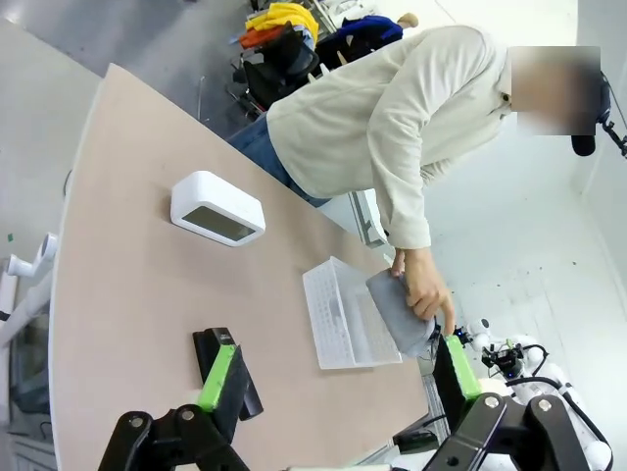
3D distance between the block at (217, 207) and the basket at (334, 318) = 0.31 m
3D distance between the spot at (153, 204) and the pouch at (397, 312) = 0.48 m
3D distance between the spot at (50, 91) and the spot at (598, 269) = 3.80 m
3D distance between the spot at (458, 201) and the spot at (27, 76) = 3.22 m
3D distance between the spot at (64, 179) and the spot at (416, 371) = 1.50 m
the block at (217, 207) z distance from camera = 0.43 m
